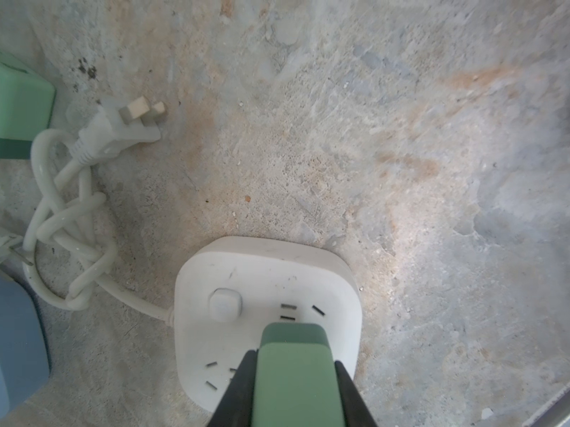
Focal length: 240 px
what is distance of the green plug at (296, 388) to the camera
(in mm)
65 mm
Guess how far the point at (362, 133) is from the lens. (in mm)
123 mm
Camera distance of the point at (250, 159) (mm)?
134 mm
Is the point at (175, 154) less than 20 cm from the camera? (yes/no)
Yes
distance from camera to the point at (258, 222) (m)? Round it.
0.14 m
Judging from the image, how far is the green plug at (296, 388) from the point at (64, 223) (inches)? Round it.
5 in
